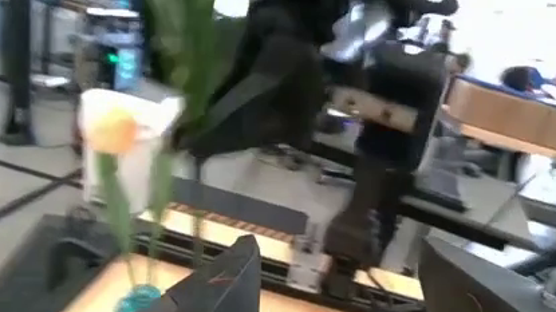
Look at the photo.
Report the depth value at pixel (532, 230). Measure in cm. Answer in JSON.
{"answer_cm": 116.5}
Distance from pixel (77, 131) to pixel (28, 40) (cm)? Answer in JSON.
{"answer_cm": 72.8}
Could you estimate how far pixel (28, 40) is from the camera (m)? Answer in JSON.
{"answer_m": 3.307}
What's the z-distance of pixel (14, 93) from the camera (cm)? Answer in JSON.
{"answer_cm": 331.0}
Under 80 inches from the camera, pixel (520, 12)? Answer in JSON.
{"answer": false}
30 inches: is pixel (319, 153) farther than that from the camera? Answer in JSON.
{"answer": true}
